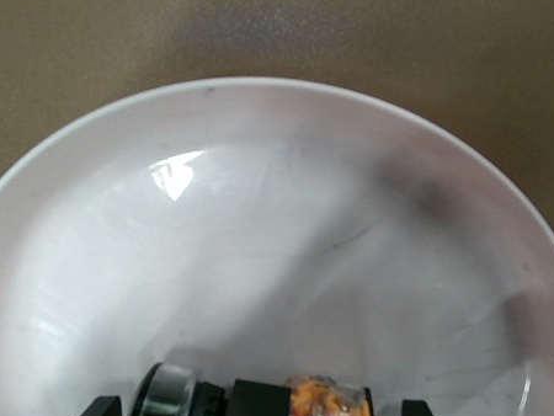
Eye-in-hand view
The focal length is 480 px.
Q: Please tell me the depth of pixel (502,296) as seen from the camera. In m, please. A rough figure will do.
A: I'd say 0.13 metres.
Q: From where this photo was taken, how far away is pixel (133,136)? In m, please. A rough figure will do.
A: Roughly 0.13 metres.
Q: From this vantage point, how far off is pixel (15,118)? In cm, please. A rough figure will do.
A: It's about 14 centimetres away.
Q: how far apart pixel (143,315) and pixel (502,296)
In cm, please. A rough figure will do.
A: It comes to 11 centimetres.
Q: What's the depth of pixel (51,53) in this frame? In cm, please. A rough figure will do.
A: About 13 centimetres.
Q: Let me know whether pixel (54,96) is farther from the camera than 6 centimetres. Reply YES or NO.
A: YES
